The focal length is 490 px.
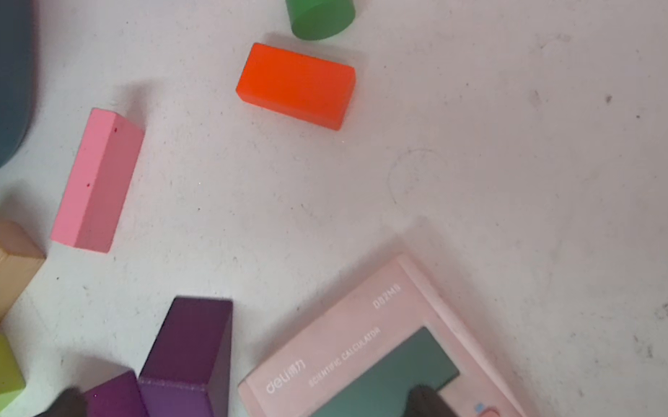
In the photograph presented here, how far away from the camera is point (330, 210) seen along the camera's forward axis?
0.223 metres

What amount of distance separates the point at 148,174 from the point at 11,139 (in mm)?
79

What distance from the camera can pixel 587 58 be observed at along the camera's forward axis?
0.221 meters

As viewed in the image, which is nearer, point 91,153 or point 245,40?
point 91,153

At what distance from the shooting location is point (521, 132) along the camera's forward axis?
219mm

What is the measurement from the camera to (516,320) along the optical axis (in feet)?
0.685

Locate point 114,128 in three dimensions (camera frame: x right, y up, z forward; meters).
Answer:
(-0.103, 0.035, 0.211)

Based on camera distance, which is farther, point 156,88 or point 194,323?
point 156,88

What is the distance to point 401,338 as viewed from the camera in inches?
7.68

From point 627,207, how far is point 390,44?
11.1 centimetres

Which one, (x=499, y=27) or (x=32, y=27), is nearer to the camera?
(x=499, y=27)

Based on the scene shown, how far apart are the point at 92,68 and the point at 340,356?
7.55 inches

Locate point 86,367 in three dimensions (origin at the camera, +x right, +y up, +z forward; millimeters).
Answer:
(-118, -70, 224)

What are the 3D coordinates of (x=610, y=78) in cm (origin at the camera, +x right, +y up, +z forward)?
(11.0, 5.1, 21.9)

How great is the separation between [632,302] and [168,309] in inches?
7.28

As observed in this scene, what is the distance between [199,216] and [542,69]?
164 mm

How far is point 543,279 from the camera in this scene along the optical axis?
210mm

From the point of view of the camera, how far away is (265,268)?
222 millimetres

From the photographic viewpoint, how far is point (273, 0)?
0.242 metres

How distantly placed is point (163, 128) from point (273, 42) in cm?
7.0

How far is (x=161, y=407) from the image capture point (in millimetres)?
197
